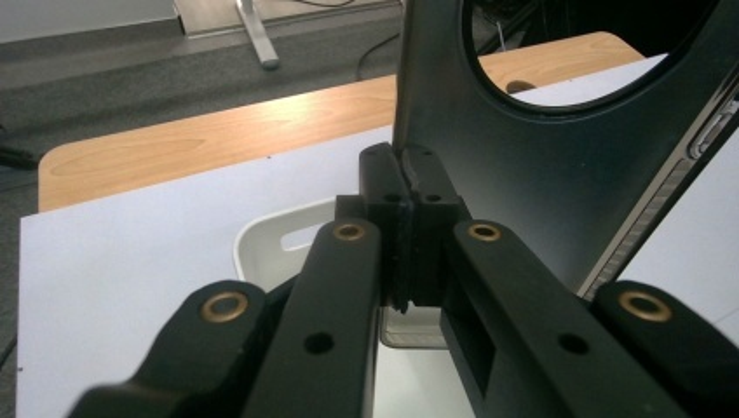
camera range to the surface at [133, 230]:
305mm
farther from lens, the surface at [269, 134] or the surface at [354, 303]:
the surface at [269, 134]
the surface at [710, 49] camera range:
104mm
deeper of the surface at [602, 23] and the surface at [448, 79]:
the surface at [602, 23]
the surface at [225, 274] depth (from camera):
292mm
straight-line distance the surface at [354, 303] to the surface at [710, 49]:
121mm
